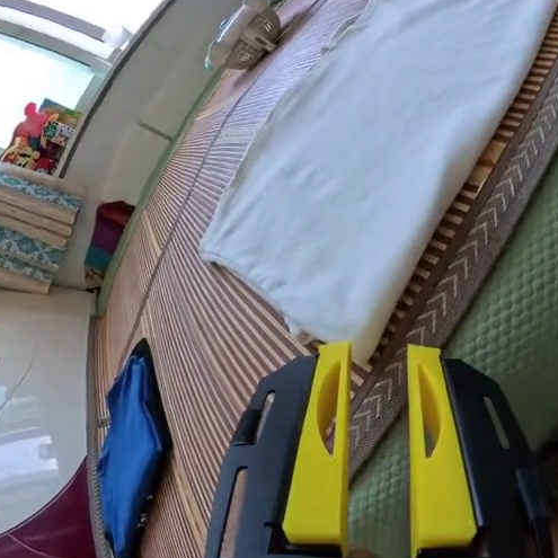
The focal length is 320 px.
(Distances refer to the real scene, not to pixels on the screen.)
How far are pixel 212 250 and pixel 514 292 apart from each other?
606mm

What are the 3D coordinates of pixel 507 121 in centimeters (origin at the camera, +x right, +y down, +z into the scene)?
(27.3, -22.5, 32.1)

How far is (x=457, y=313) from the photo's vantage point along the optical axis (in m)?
0.293

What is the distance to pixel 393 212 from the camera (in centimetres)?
39.1

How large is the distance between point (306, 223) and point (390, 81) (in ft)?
1.029

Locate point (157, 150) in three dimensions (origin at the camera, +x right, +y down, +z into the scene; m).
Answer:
(-1.213, -1.247, 2.979)

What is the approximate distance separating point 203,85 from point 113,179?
1.192 m

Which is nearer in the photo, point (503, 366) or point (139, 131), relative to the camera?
point (503, 366)

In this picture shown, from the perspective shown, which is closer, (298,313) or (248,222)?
(298,313)

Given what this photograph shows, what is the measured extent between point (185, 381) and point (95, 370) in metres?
1.680

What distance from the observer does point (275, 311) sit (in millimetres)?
540

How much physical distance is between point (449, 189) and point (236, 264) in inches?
15.97

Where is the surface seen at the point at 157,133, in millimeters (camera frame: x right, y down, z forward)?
(-1214, -1397, 2920)

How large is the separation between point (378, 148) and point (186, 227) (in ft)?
2.877

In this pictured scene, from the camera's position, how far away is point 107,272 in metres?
3.072

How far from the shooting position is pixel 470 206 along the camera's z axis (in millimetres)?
326

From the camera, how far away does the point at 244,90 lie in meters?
1.408

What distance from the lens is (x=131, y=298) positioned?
1.744 meters

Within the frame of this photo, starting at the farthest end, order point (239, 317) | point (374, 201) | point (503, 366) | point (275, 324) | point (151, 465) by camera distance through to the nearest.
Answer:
point (151, 465), point (239, 317), point (275, 324), point (374, 201), point (503, 366)

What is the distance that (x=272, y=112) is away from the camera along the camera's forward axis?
752 mm

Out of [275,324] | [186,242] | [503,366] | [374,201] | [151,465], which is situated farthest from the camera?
[186,242]

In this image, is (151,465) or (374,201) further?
(151,465)

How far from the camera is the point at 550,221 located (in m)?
0.258
